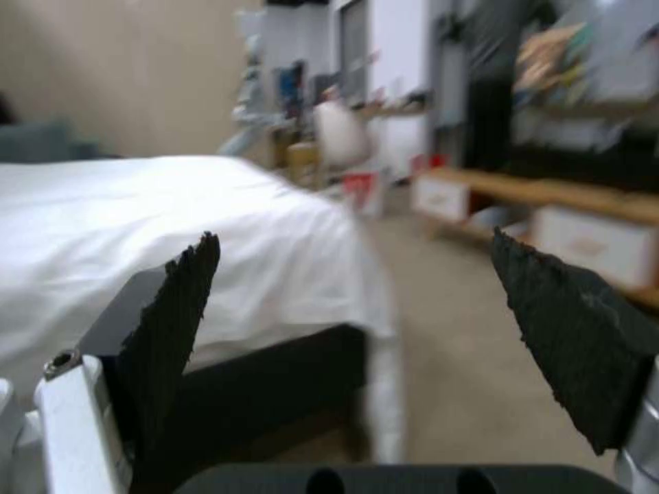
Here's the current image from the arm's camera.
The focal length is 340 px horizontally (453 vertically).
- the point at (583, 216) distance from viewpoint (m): 1.5
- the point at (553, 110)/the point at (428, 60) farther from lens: point at (428, 60)
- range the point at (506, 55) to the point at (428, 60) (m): 1.6
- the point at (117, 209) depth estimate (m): 0.7
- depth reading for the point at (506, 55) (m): 2.5
